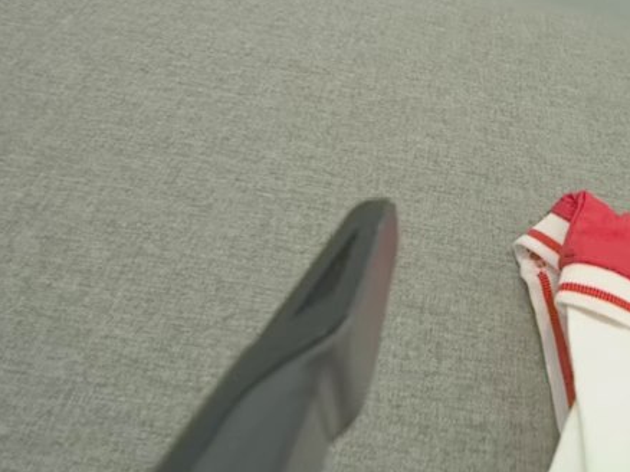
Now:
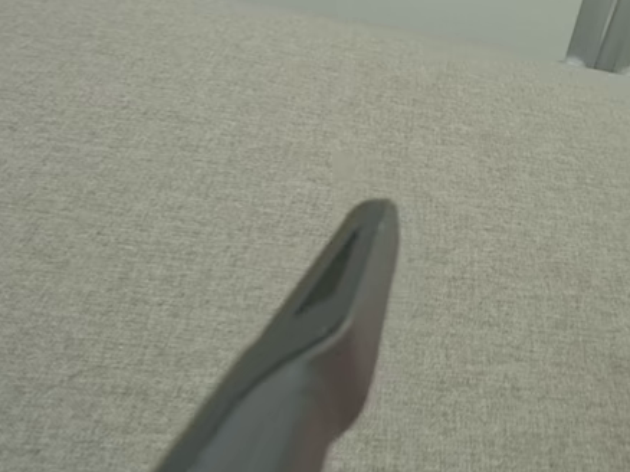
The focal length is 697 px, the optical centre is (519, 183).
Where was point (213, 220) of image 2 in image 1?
[342, 172]
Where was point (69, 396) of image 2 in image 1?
[224, 337]
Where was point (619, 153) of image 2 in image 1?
out of view
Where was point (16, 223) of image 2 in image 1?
[158, 166]
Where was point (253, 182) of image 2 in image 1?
[376, 135]
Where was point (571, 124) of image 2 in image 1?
out of view
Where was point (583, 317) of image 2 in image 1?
out of view
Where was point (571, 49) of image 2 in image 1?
out of view
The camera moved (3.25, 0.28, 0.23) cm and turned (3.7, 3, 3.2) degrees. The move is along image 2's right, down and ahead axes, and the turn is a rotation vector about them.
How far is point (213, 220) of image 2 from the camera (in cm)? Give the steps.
In image 1: (342, 172)
Lens distortion: small
Without the rotation = (342, 172) rotated by (-3.7, -3, -3.2) degrees = (303, 228)
Disparity in x = 303 - 213 = 90 px
Pixels from centre = 303 - 519 = -216 px
Depth = (focal length * move right - pixels from centre * move ahead) / disparity = (697 * 3.25 - (-216) * 0.23) / 90 = (2265.25 - (-49.68)) / 90 = 2314.93 / 90 = 25.7 cm
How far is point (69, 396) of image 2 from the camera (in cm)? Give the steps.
In image 1: (224, 337)
Lens distortion: too large to triangulate
Depth by eye ~ 18.8 cm
